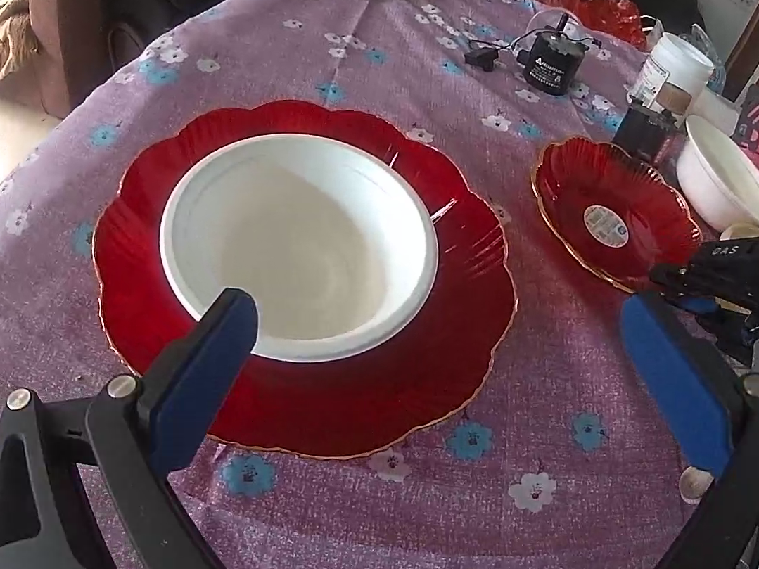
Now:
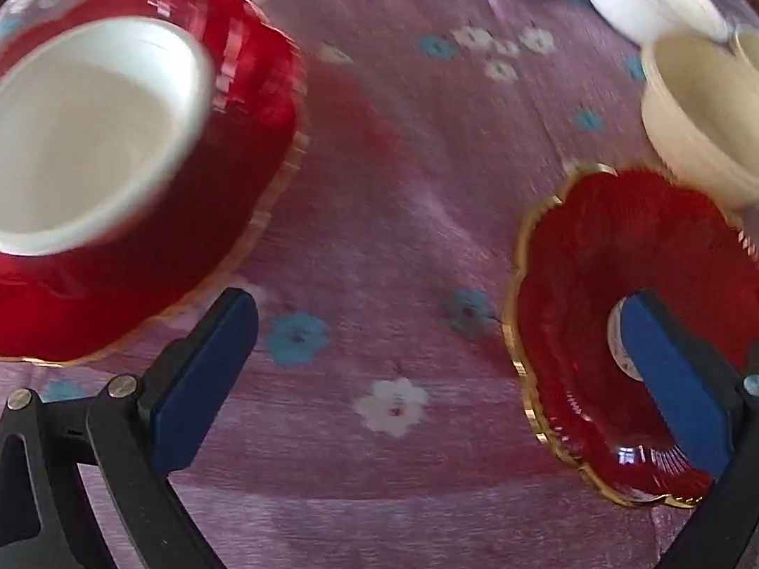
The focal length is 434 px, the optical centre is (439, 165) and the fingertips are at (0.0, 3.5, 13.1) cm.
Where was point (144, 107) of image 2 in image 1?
[344, 232]
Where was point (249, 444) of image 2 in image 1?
[428, 516]
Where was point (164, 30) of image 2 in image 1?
[382, 171]
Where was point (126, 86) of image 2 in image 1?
[329, 206]
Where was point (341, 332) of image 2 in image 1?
[502, 438]
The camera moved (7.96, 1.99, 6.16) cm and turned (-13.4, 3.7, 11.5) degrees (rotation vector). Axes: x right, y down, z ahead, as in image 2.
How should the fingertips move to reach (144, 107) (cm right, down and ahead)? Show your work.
Same point in image 1: (344, 232)
Lens distortion: too large to triangulate
Depth by eye ≈ 17.7 cm
Right of the camera ≈ -14.6 cm
Down from the camera ≈ -2.9 cm
From the fingertips = (right, down, depth) − fingertips = (-14.6, -2.9, 17.7) − (0.0, 3.5, 13.1) = (-14.6, -6.4, 4.6) cm
Is that point where the fingertips would close? no
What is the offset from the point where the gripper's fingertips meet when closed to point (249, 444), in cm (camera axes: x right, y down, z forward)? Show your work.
Same point in image 1: (428, 516)
Lens distortion: too large to triangulate
Depth by eye ≈ 11.8 cm
Right of the camera ≈ -6.7 cm
Down from the camera ≈ 9.8 cm
From the fingertips = (right, down, depth) − fingertips = (-6.7, 9.8, 11.8) − (0.0, 3.5, 13.1) = (-6.7, 6.3, -1.3) cm
Is that point where the fingertips would close? no
